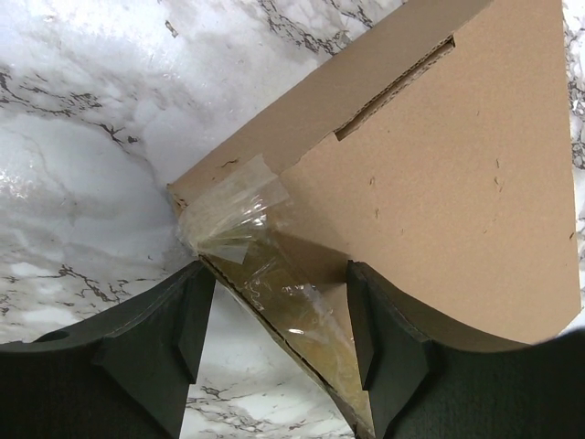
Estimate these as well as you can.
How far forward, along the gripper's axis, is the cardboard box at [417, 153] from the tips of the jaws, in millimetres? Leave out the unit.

34

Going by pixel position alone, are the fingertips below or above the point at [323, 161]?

Below.

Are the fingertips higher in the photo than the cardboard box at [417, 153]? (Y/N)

N.

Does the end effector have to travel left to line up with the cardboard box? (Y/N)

N.

